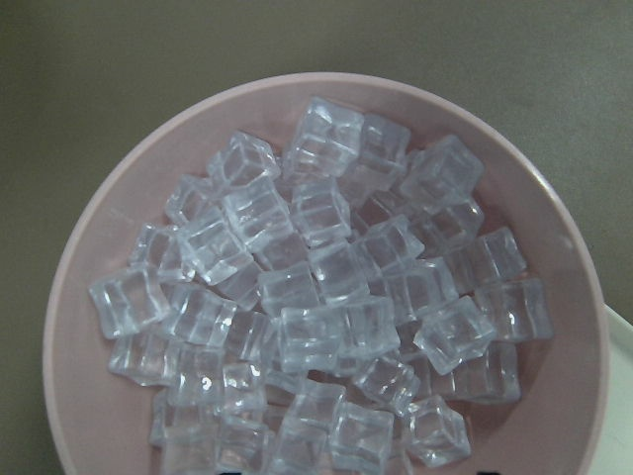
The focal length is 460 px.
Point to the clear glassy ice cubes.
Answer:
[326, 298]

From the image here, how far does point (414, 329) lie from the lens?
20.4cm

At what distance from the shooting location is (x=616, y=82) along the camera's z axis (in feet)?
0.884

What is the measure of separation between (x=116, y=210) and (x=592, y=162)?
0.839ft

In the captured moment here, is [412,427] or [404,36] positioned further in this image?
[404,36]

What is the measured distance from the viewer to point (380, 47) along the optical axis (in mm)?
279

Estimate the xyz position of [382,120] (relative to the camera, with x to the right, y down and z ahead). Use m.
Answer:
(0.027, -0.048, 0.190)

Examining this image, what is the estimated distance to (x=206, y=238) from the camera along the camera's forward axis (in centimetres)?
19.8

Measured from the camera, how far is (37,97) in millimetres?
288

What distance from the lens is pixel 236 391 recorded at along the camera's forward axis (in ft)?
0.671

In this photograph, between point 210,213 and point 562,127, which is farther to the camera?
point 562,127

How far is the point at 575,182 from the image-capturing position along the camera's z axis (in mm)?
264

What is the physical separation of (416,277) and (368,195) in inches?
1.69

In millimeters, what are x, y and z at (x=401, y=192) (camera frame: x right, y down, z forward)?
(36, -19, 199)

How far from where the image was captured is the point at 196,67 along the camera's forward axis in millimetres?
284

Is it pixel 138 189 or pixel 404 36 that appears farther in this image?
pixel 404 36

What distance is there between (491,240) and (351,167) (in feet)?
0.221

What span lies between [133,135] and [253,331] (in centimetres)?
15.3
